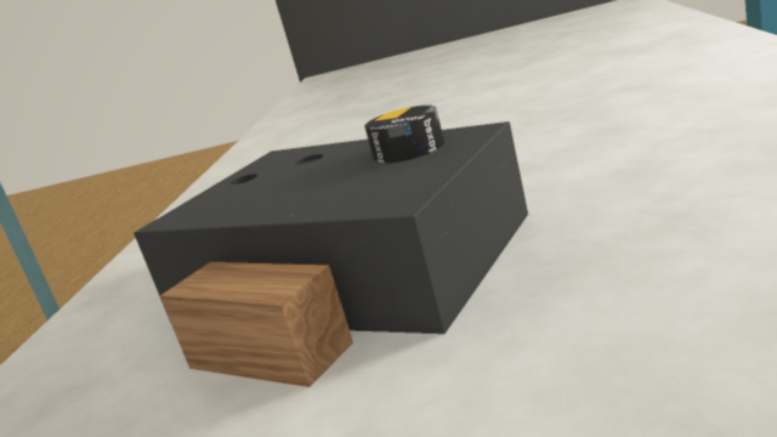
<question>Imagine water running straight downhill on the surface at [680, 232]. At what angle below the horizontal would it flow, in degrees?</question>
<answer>0°</answer>
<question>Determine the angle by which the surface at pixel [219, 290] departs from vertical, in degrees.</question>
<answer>90°</answer>
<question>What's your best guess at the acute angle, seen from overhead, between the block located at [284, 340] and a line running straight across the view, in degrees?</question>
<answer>32°</answer>
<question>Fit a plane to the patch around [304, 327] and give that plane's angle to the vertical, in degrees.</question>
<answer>0°</answer>
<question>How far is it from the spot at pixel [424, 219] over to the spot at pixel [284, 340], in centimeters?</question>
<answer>9 centimetres</answer>
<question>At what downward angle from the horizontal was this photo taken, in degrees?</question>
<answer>20°</answer>
